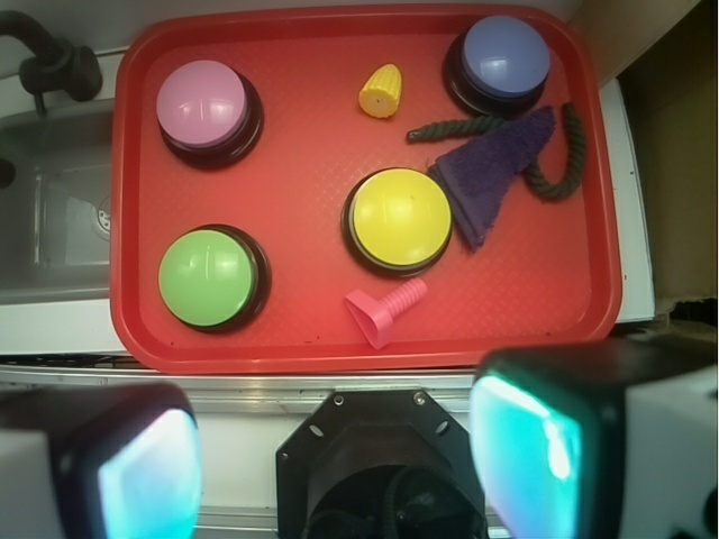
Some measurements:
> Has the pink button near (206, 108) got more than 70 cm of space between it and the camera? True or false?
False
> Depth of the green button near (211, 276) from the viewer?
~26.3 cm
> The blue button near (502, 58) is how far from the camera?
~27.9 cm
> How far off is the yellow button near (398, 220) from whoever took this picture?
~27.2 cm
> Need depth of the small yellow ribbed corn-like toy near (381, 92) from the camera.
~28.7 cm
> Give me the range from the camera to the red tray near (305, 326).
~29.5 cm
